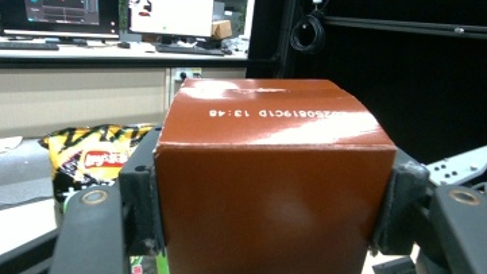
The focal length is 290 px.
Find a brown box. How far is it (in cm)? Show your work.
Pixel: (275, 151)
Opposite edges: (158, 180), (387, 180)
Size in pixels = 387 - 158 = 229 px
Physical size ≈ 5.7 cm
Depth = focal length × physical size / size in pixels = 290 × 5.7 / 229 = 7.2 cm
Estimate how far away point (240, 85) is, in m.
0.100
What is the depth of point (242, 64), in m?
1.450
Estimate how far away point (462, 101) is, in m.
1.028
